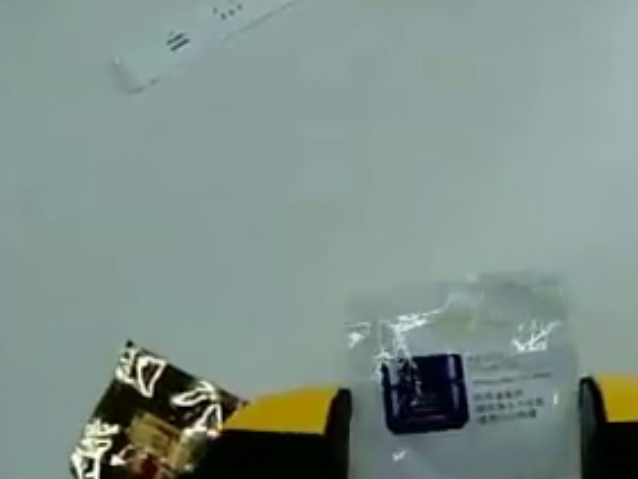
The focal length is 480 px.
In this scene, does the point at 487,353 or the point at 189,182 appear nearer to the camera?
the point at 487,353

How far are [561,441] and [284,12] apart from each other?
277 mm

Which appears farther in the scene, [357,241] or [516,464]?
[357,241]

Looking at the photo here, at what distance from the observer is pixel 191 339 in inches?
6.71

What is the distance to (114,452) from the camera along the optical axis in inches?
5.91

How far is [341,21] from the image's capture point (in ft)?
0.858

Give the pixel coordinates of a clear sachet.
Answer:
(462,384)

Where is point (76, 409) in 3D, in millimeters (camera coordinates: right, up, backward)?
(-99, -69, -164)

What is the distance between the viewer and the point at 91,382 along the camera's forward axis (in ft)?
0.554

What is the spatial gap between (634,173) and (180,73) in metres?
0.248

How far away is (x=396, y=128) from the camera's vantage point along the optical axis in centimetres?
20.3

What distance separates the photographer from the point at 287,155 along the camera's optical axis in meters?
0.209

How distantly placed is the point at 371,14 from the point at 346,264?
0.166 meters

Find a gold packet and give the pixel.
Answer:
(150, 423)

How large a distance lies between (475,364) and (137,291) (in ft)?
0.441

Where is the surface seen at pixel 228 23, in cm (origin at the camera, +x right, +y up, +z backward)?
(-6.5, 13.7, -28.9)

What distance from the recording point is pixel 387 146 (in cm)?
19.8

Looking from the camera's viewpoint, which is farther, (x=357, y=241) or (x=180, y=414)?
(x=357, y=241)

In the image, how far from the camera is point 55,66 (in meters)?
0.322
